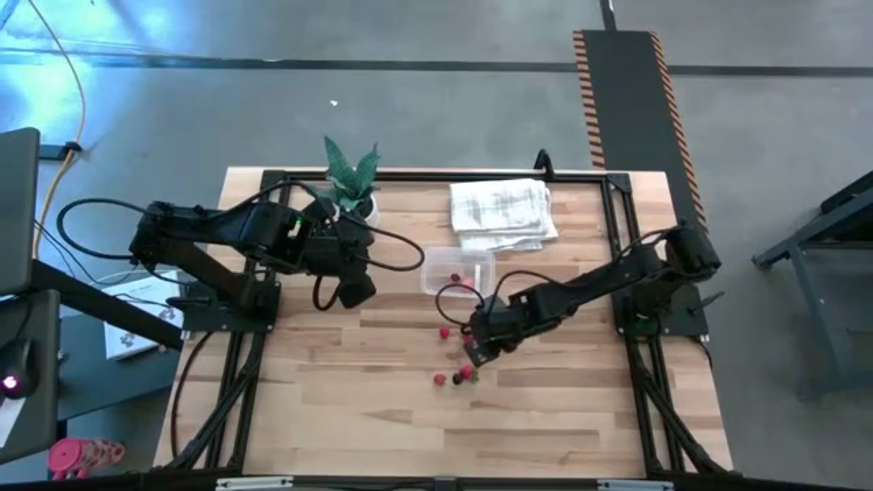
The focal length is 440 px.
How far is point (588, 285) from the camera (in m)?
0.713
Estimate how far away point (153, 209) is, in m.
0.622
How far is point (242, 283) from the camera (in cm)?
90.1
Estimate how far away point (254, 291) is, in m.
0.927
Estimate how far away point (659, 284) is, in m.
0.816
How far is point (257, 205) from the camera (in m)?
0.573
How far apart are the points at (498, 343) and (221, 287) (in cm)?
55.7
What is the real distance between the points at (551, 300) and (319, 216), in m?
0.417
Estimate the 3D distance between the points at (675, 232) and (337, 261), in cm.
53.0
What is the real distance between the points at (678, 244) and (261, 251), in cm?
62.0
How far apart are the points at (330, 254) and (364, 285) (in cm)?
12.9
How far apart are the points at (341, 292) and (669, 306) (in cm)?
65.4
